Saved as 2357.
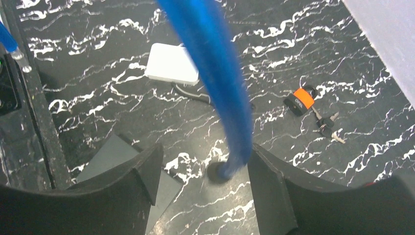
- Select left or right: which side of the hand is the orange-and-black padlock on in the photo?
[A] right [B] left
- A
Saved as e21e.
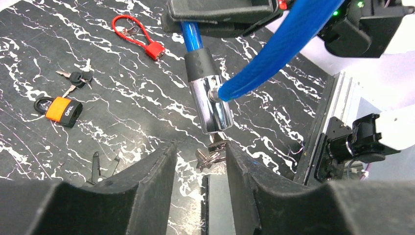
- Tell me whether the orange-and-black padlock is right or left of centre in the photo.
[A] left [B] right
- A
